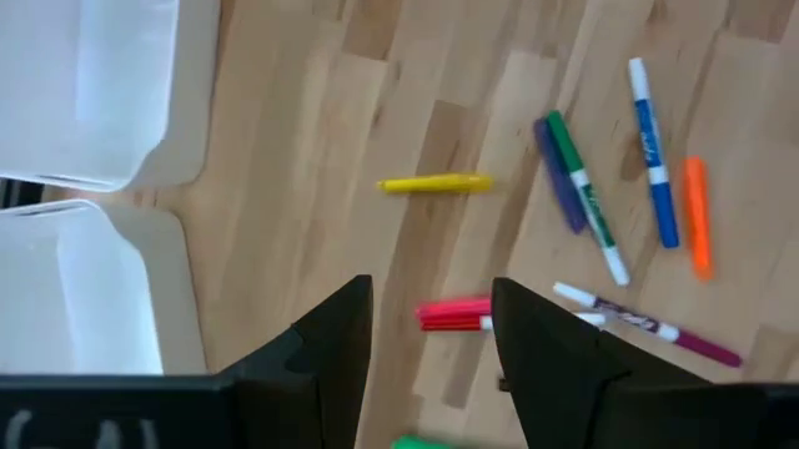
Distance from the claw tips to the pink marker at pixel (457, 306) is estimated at 206 mm.
